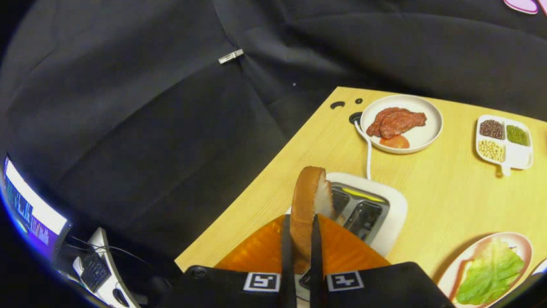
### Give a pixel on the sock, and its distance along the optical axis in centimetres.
not in frame

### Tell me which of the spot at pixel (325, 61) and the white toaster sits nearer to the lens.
the white toaster

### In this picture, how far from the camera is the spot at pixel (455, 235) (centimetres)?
22.6 centimeters

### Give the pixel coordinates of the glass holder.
no glass holder in this image

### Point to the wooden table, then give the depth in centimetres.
(448, 194), 28.5 centimeters

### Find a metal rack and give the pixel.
not in this picture

